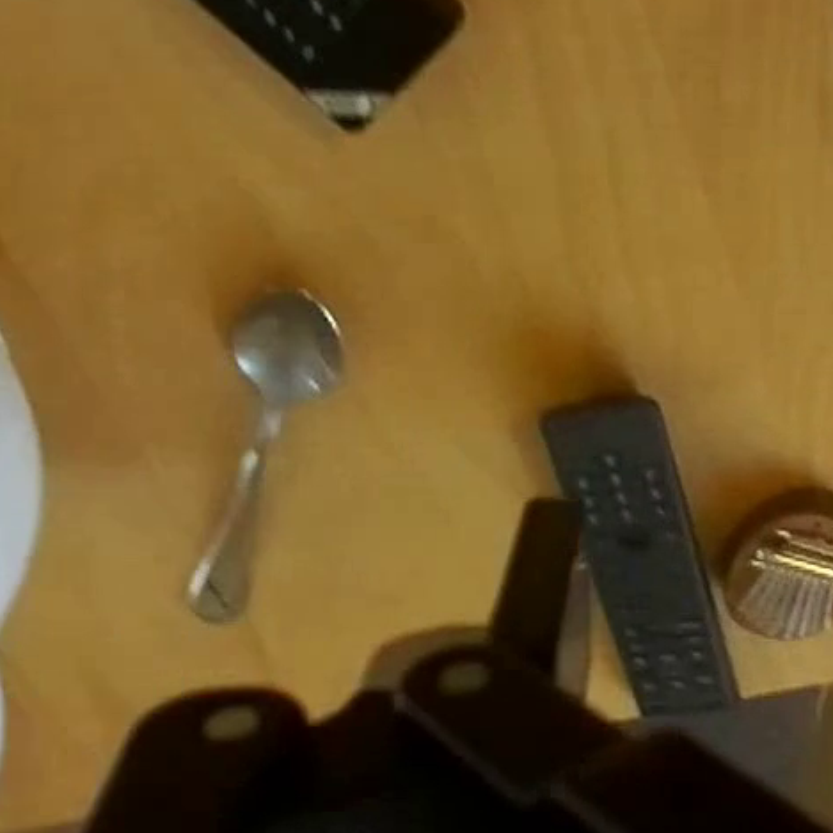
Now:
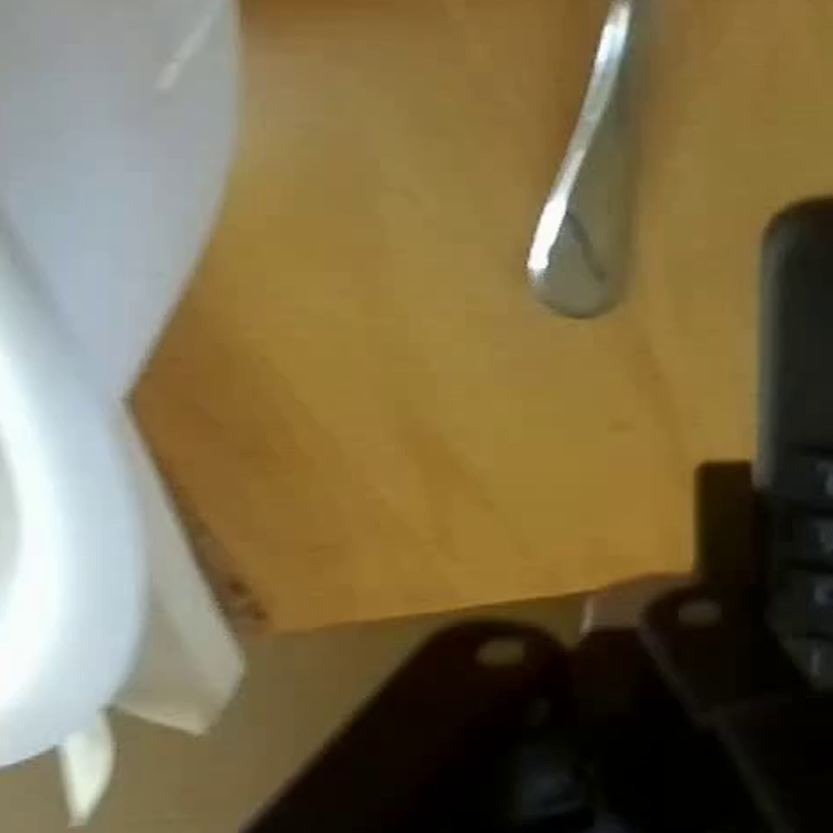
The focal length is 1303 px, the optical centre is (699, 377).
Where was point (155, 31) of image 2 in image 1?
[17, 521]
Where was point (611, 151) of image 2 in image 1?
[239, 538]
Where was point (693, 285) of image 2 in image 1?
[286, 607]
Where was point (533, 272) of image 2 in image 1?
[191, 597]
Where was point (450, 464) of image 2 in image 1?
[126, 713]
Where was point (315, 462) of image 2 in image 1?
[29, 714]
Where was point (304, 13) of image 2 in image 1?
[70, 465]
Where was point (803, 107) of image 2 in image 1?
[343, 521]
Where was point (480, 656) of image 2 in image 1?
on the gripper
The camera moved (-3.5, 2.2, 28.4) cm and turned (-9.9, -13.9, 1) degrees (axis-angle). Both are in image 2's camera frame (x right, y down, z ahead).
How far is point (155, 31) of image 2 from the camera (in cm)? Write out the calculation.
Match in image 1: (17, 521)
Lens distortion: small
Corrected for the turn = (17, 521) rotated by (9.9, 13.9, -1) degrees = (384, 300)
Disparity in y = 300 - 31 = 269 px
Pixels from centre = 300 - 377 = -77 px
Depth = (focal length * move down - pixels from centre * move ahead) / disparity = (1303 * 2.2 - (-77) * 28.4) / 269 = (2866.6 - (-2186.8)) / 269 = 5053.4 / 269 = 18.8 cm
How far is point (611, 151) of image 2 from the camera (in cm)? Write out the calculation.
Match in image 1: (239, 538)
Lens distortion: small
Corrected for the turn = (239, 538) rotated by (9.9, 13.9, -1) degrees = (576, 313)
Disparity in y = 313 - 151 = 162 px
Pixels from centre = 313 - 377 = -64 px
Depth = (focal length * move down - pixels from centre * move ahead) / disparity = (1303 * 2.2 - (-64) * 28.4) / 162 = (2866.6 - (-1817.6)) / 162 = 4684.2 / 162 = 28.9 cm
